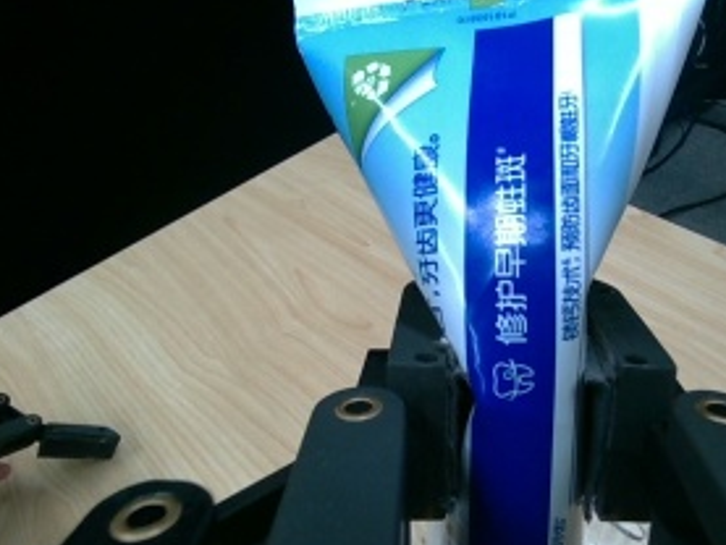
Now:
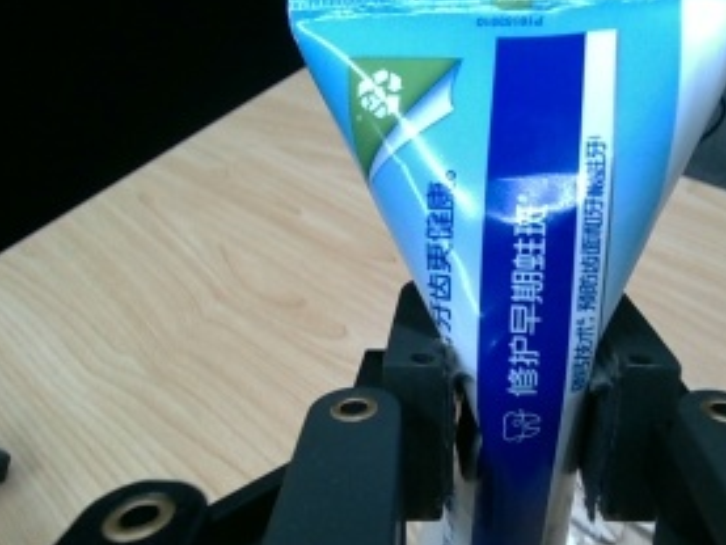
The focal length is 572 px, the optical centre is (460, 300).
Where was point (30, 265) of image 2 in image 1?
[129, 273]
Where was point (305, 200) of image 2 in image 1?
[372, 234]
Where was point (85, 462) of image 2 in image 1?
[179, 447]
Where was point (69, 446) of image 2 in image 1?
[165, 433]
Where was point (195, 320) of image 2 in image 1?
[274, 334]
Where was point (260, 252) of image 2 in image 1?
[332, 278]
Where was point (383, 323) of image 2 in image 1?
hidden
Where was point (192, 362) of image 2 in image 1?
[272, 370]
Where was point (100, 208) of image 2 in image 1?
[191, 227]
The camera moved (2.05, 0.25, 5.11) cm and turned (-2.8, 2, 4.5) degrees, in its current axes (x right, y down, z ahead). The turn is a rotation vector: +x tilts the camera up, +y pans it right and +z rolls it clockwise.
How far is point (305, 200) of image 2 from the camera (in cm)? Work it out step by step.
Match in image 1: (372, 234)
Lens distortion: small
With the camera's turn undone = (372, 234) rotated by (2.8, -2, -4.5) degrees = (345, 213)
Parallax in x = 345 - 305 = 40 px
Pixels from centre = 345 - 460 = -115 px
Depth = (focal length * move right - pixels from centre * move ahead) / parallax = (572 * 2.05 - (-115) * 5.11) / 40 = (1172.6 - (-587.65)) / 40 = 1760.25 / 40 = 44.0 cm
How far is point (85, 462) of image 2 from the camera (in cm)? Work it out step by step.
Match in image 1: (179, 447)
Lens distortion: small
With the camera's turn undone = (179, 447) rotated by (2.8, -2, -4.5) degrees = (169, 442)
Parallax in x = 169 - 85 = 84 px
Pixels from centre = 169 - 460 = -291 px
Depth = (focal length * move right - pixels from centre * move ahead) / parallax = (572 * 2.05 - (-291) * 5.11) / 84 = (1172.6 - (-1487.01)) / 84 = 2659.61 / 84 = 31.7 cm
